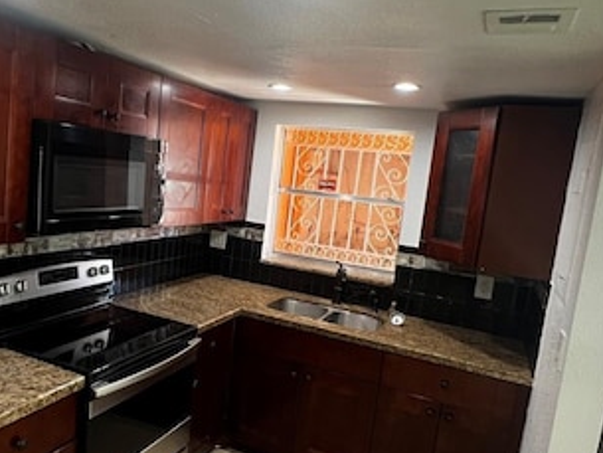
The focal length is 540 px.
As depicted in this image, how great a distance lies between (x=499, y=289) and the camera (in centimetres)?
302

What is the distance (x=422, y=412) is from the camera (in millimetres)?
2621

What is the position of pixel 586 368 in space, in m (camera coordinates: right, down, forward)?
(0.86, 0.44, 1.78)

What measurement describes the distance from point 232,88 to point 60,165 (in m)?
1.30

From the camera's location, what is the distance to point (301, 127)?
3.48 m

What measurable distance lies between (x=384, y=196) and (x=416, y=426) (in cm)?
137

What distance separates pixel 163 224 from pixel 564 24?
6.05 feet

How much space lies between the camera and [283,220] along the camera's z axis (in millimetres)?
3638

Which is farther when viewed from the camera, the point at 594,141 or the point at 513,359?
the point at 513,359

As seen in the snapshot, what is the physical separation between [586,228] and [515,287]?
3.92ft

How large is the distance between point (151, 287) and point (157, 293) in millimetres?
114

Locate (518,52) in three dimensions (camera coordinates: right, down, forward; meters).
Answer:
(0.68, -0.56, 1.84)

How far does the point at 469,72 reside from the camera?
217cm

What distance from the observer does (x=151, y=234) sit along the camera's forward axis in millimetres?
3034

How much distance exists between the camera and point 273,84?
271cm

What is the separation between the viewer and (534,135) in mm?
2543

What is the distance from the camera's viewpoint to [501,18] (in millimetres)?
1526

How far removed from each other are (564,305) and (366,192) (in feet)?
5.25

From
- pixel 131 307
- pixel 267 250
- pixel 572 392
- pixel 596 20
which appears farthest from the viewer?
pixel 267 250

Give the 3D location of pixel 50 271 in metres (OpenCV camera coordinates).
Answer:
(-1.11, 0.20, 2.23)

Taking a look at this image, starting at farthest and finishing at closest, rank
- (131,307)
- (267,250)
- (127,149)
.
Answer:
1. (267,250)
2. (131,307)
3. (127,149)

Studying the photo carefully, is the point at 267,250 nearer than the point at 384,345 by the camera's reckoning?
No

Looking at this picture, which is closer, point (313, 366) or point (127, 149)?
point (127, 149)
